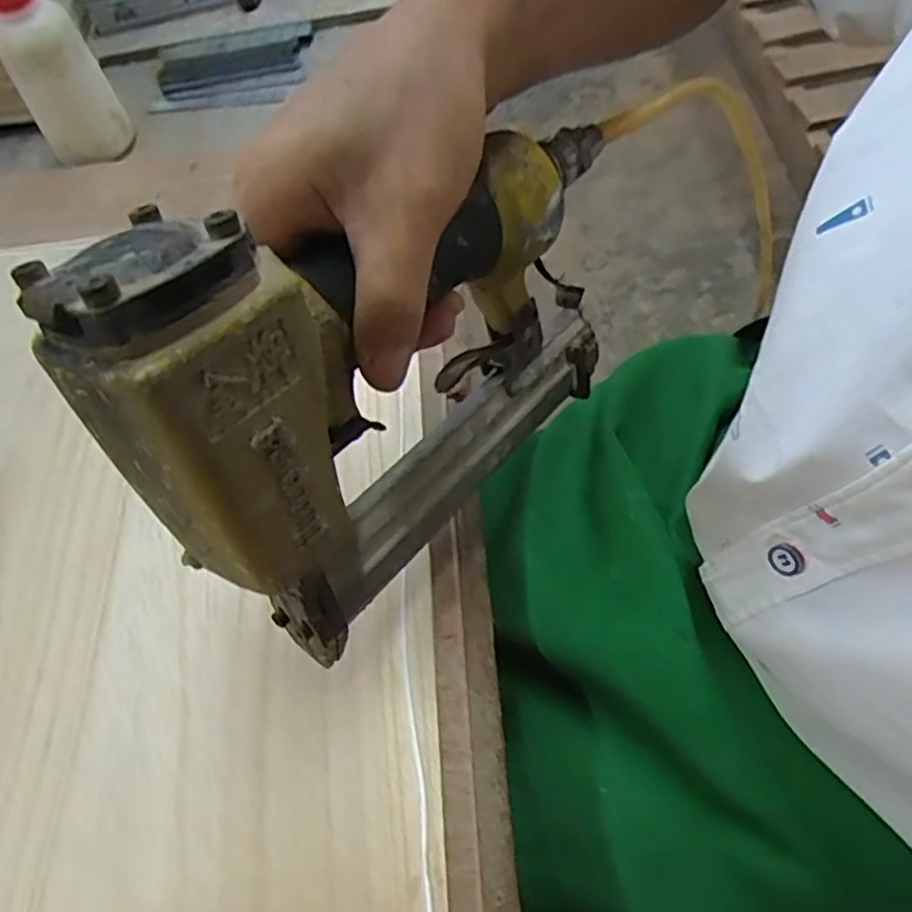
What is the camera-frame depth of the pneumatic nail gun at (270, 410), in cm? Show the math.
Edge pixels: (35, 357), (597, 357)
Physical size across the view: about 20.3 cm
Size in the image = 597 - 35 = 562 px
Focal length: about 700 px
Depth = focal length * physical size / size in the image = 700 * 20.3 / 562 = 25.3 cm
